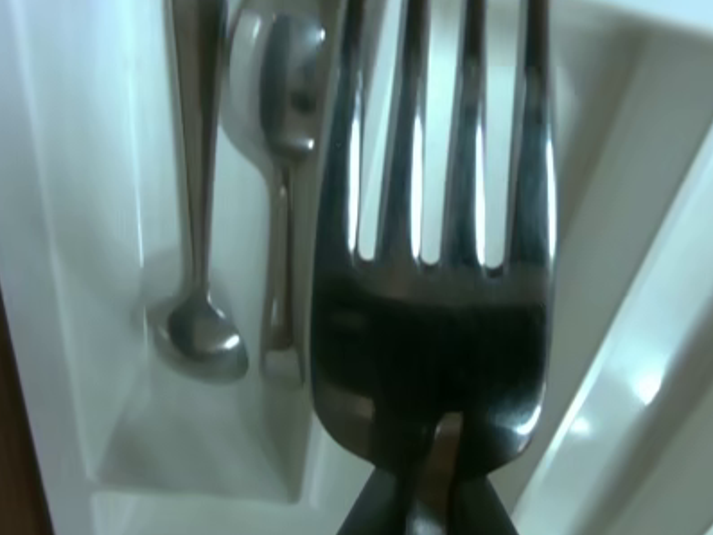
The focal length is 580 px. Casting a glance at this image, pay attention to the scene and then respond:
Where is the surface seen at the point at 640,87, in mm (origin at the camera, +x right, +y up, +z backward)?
(101, 65, -198)

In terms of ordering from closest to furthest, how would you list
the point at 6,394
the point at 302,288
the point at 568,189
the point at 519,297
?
the point at 519,297 → the point at 568,189 → the point at 302,288 → the point at 6,394

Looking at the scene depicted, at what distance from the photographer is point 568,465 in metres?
0.321

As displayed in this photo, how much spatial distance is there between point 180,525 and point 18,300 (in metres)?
0.178

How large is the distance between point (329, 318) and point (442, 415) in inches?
0.87

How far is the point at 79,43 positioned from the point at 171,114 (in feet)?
0.131

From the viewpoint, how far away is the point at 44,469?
27.6cm

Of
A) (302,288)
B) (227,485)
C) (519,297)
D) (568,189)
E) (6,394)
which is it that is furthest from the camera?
(6,394)

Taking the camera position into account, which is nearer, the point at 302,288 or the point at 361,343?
the point at 361,343

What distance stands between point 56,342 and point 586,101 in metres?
0.218

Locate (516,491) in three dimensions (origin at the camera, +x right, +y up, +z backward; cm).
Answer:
(7.9, -11.0, -27.8)

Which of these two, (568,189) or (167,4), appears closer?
(167,4)

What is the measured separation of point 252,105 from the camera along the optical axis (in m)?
0.221

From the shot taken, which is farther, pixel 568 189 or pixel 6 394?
pixel 6 394

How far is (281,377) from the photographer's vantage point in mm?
291

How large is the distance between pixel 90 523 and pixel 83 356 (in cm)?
10.5

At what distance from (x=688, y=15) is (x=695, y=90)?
32mm

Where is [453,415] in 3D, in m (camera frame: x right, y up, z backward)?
(0.014, -0.022, -0.085)

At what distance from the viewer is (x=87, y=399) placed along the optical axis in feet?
0.846

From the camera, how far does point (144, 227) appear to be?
0.257m

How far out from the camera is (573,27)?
19.5 centimetres

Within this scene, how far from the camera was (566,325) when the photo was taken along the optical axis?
241 mm

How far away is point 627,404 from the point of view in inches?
11.49
